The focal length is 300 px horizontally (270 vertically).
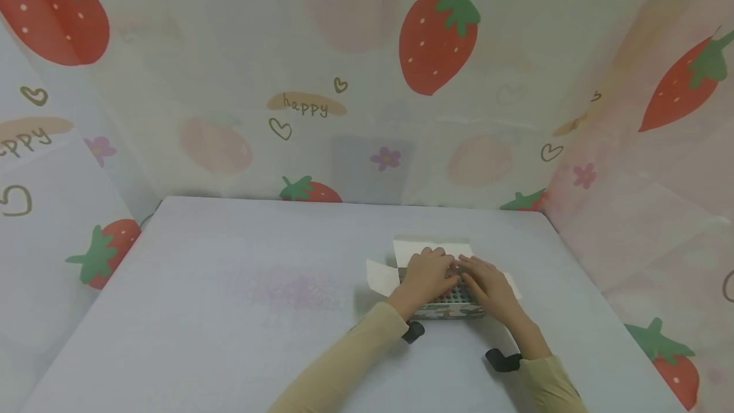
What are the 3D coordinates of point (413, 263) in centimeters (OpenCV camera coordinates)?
(8.2, 11.1, 52.5)

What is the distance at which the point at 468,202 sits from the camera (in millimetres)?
807

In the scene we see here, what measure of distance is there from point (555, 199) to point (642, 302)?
0.337 meters

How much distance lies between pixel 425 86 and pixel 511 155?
284 millimetres

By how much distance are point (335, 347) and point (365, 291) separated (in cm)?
21.3

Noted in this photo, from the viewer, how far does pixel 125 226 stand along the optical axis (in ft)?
2.083

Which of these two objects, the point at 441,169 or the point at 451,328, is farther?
the point at 441,169

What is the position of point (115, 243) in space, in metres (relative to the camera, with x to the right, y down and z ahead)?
(-0.505, 0.084, 0.603)

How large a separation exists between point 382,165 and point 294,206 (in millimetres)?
275

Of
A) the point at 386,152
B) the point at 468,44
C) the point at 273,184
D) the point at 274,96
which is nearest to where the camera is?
the point at 468,44

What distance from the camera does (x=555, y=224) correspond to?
79.4 cm

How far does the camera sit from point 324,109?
581mm

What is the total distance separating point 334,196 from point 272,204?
168 millimetres

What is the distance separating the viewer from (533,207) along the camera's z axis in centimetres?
82.6

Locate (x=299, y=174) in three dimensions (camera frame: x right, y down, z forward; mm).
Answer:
(-163, -86, 719)

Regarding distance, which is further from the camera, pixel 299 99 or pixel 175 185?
pixel 175 185

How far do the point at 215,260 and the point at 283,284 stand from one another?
0.525 feet

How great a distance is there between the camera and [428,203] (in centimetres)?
80.6

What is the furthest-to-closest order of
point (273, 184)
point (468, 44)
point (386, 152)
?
point (273, 184) → point (386, 152) → point (468, 44)

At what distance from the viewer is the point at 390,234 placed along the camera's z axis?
749mm

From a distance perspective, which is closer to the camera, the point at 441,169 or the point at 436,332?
the point at 436,332

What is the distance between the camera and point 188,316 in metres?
0.528

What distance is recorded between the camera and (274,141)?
65.6 centimetres
